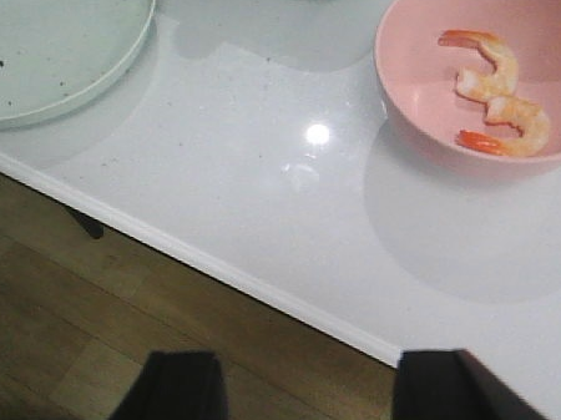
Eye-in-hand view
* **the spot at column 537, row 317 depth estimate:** 32 centimetres
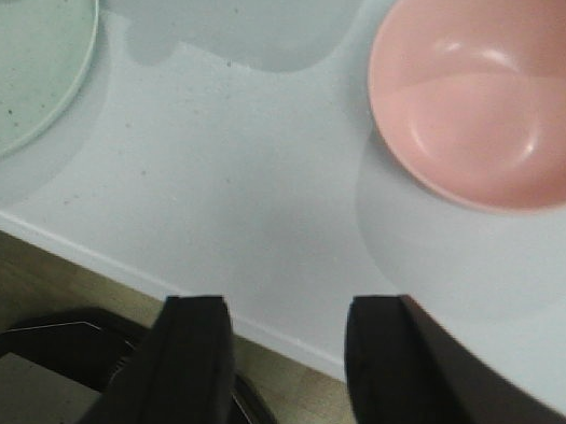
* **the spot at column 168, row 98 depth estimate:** 31 centimetres
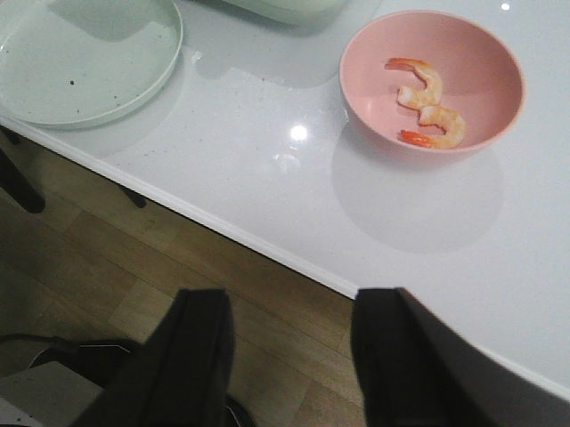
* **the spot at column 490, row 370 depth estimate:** 8 centimetres
